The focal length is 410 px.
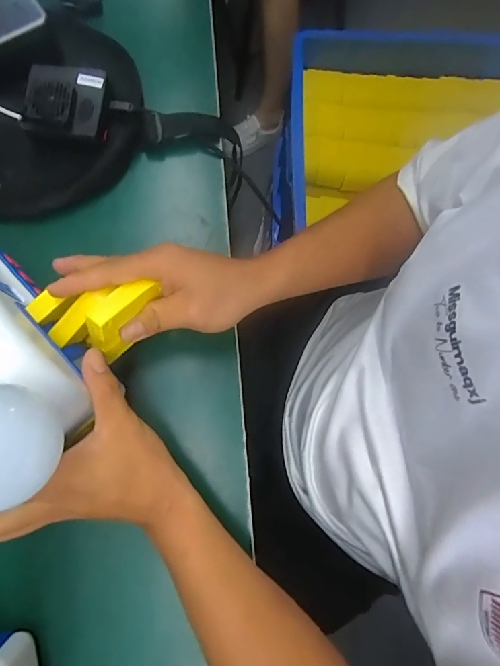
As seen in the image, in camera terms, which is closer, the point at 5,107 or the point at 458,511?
the point at 458,511

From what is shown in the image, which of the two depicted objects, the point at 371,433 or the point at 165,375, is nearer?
the point at 371,433

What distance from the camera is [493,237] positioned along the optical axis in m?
0.247

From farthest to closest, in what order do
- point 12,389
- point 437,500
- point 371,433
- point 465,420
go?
point 371,433 → point 437,500 → point 465,420 → point 12,389

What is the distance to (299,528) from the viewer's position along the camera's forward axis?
502 millimetres

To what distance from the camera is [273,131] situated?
1.176 meters

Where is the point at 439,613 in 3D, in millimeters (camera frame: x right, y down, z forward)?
(121, 181, 283)

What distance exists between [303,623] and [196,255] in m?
0.291

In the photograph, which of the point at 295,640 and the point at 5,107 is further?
the point at 5,107

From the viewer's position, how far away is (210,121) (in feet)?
1.384

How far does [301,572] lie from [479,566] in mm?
284

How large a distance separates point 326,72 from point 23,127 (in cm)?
57.5

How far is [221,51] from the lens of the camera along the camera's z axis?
1037mm

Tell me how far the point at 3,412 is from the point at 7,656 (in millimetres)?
222

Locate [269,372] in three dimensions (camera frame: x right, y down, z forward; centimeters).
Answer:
(2.2, 4.9, 53.5)

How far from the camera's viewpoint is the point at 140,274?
11.57 inches

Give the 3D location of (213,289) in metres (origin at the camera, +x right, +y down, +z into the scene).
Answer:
(-0.029, -0.034, 0.309)

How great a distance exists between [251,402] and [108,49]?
442mm

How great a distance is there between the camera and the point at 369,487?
0.363 m

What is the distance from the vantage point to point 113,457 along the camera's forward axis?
0.935 ft

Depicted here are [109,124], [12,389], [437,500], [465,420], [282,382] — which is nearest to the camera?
[12,389]

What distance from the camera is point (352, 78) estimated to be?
2.411 ft

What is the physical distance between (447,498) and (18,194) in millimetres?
457
